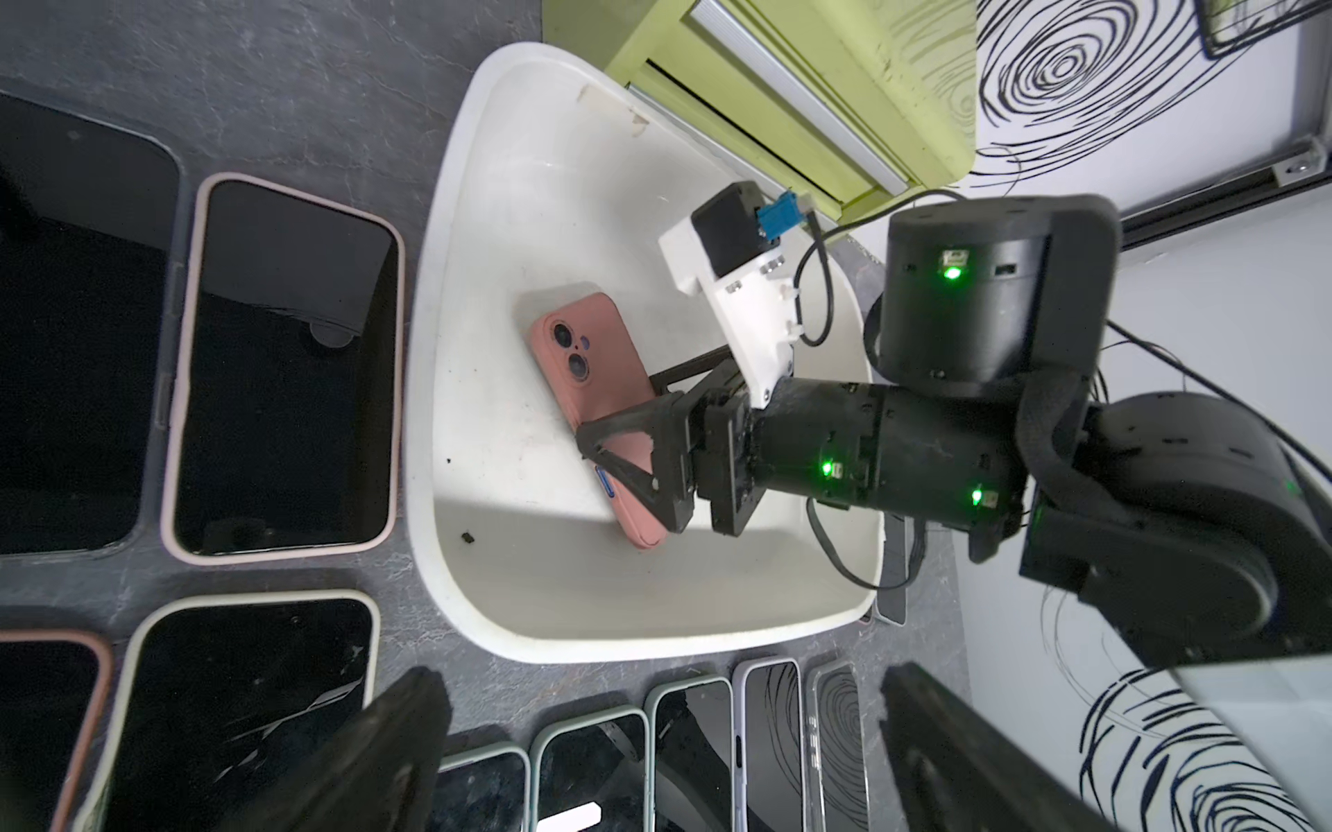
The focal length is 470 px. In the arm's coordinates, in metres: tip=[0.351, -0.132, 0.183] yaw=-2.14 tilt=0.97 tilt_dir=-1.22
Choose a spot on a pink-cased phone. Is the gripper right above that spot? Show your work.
Pink-cased phone: at (580, 342)
Spot straight below the gripper: (482, 625)
Gap right in the picture ≈ 0.062 m
Gap up in the picture ≈ 0.133 m
Picture right, in the arm's axes = (cos(yaw), sin(yaw)) = (cos(-2.14), sin(-2.14)) = (-0.539, -0.842)
Picture up, in the arm's axes = (-sin(yaw), cos(yaw)) = (0.842, -0.539)
Move = gap right · picture right + gap up · picture up = 0.062 · (-0.539, -0.842) + 0.133 · (0.842, -0.539) = (0.079, -0.124) m
Target = tip + move = (0.351, -0.132) + (0.079, -0.124) = (0.430, -0.256) m
Length of the move = √(0.079² + (-0.124)²) = 0.147 m
Lined up (within 0.02 m)? 0.147 ≥ 0.02, so no
